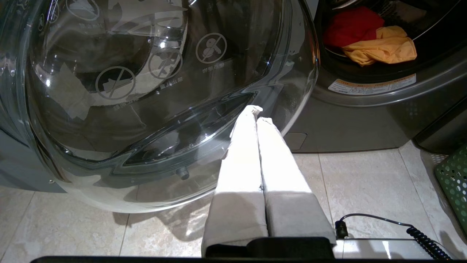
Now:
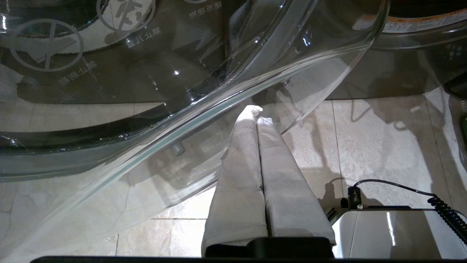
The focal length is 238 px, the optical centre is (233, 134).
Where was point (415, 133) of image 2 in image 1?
[395, 182]
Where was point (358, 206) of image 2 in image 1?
[345, 237]
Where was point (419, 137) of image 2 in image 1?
[400, 186]
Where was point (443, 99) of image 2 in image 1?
[415, 153]
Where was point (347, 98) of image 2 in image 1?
[331, 151]
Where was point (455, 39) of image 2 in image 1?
[403, 100]
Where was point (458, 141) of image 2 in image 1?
[436, 190]
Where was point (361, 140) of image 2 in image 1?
[347, 188]
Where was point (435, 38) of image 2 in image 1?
[388, 99]
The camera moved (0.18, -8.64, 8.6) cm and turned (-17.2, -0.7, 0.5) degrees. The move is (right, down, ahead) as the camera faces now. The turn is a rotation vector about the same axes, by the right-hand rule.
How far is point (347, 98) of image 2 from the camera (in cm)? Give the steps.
Same point in image 1: (331, 151)
Lens distortion: small
Without the rotation = (331, 151) rotated by (17.2, 0.7, -0.5) degrees = (337, 78)
Disparity in y = 78 − 98 = -20 px
Pixels from centre = 78 − 134 = -56 px
Depth = (focal length × move down − pixels from centre × move ahead) ÷ disparity = (238 × (-8.64) − (-56) × 8.6) ÷ (-20) = (-2056.32 − (-481.6)) ÷ (-20) = -1574.72 ÷ (-20) = 78.7 cm
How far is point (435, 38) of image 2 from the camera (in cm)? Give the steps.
Same point in image 1: (388, 99)
Lens distortion: small
Without the rotation = (388, 99) rotated by (17.2, 0.7, -0.5) degrees = (407, 18)
Disparity in x = 407 − 435 = -28 px
Pixels from centre = 407 − 233 = 174 px
Depth = (focal length × move right − pixels from centre × move ahead) ÷ disparity = (238 × 0.18 − 174 × 8.6) ÷ (-28) = (42.84 − 1496.4) ÷ (-28) = -1453.56 ÷ (-28) = 51.9 cm
